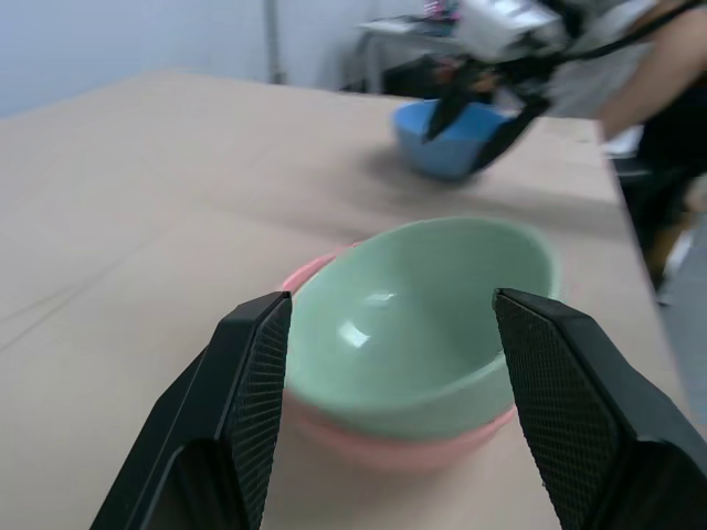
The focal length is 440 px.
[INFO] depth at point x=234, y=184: 47.5 centimetres.
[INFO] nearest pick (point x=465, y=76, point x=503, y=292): Point x=503, y=292.
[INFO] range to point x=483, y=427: 17.7 centimetres.
